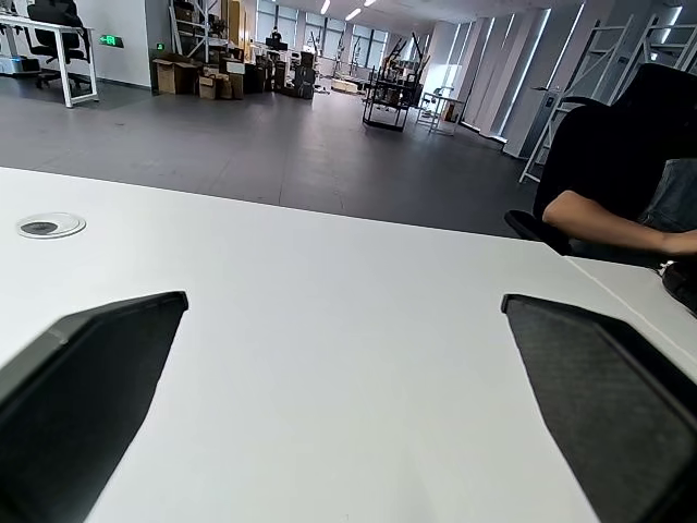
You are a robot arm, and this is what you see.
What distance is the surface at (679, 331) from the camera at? 42.8 centimeters.
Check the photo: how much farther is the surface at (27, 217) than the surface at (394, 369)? 8.3 centimeters.
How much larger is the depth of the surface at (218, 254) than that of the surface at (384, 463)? 16.3 centimeters.
